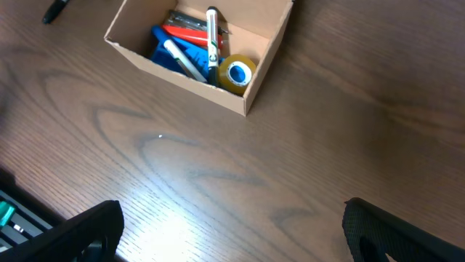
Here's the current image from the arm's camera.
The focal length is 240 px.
To line the gripper up with the tape roll, it needs to move 9 mm right.
For the jaws to reach the box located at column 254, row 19, they need to travel 33 mm right, 76 mm up and 308 mm forward.
To line the gripper up with the tape roll in its own frame, it must move 12 mm up.
The axial distance from the jaws to the tape roll is 270 mm.
